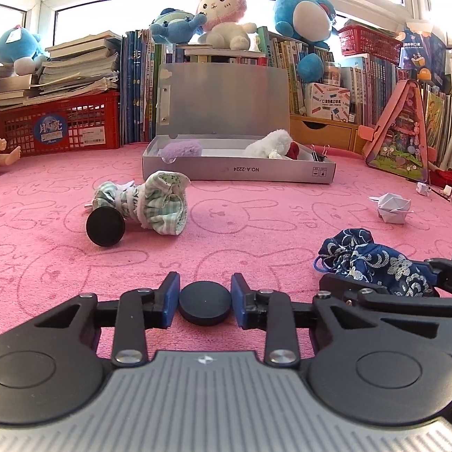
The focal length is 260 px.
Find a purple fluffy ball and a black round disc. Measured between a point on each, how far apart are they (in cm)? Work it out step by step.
Purple fluffy ball: at (190, 148), depth ≈ 39.8 cm
Black round disc: at (206, 301), depth ≈ 14.3 cm
Gap across the image ≈ 16.0 cm
Depth gap = 39.8 - 14.3 = 25.5 cm
Straight-line distance = √(gap across the image² + depth gap²) = √(16.0² + 25.5²) = 30.1 cm
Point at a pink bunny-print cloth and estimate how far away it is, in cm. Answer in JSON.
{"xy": [26, 256], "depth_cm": 18.9}
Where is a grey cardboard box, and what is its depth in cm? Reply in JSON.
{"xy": [225, 105], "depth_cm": 57.5}
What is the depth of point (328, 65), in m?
0.566
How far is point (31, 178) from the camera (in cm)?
38.7
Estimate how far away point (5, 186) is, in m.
0.350
